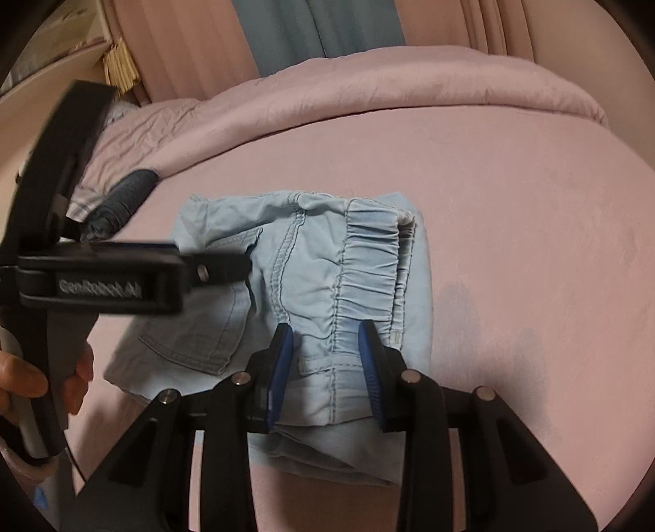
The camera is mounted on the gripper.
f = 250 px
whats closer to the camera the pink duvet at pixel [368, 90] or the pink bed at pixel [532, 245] The pink bed is closest.
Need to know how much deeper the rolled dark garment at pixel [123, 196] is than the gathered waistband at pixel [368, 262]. The rolled dark garment at pixel [123, 196] is 32.3cm farther back.
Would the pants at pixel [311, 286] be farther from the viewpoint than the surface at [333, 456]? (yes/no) yes
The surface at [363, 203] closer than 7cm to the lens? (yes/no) no
